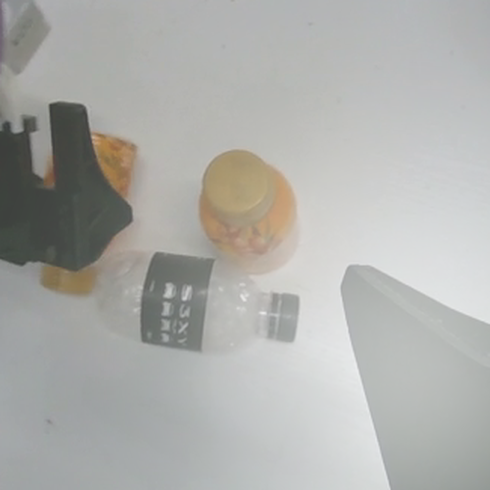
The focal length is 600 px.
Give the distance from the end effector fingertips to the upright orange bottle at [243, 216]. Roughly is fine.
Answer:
~0.18 m
